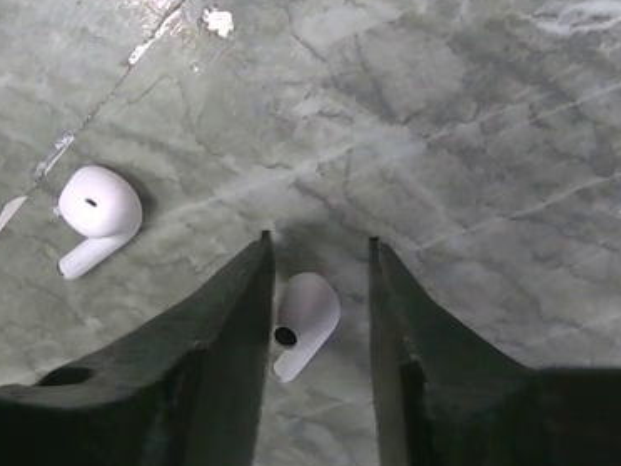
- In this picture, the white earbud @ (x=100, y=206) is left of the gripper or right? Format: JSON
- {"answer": "left"}
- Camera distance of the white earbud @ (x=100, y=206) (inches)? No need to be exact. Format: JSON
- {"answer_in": 6}
